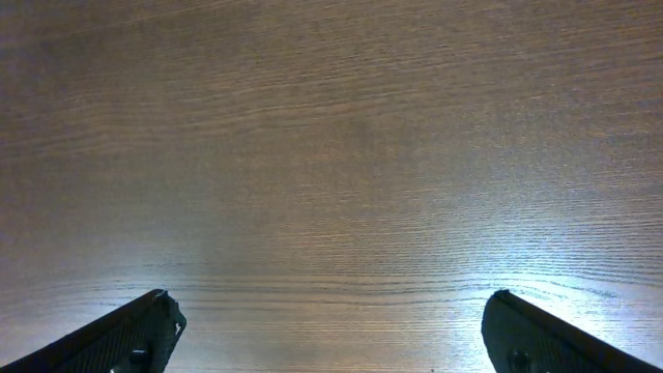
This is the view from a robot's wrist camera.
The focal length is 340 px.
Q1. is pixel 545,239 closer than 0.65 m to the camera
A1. yes

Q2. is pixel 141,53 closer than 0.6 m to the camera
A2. yes

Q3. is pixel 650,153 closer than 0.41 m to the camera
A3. yes

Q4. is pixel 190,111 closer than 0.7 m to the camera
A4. yes

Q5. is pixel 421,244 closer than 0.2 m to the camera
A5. no

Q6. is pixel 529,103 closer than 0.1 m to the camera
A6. no

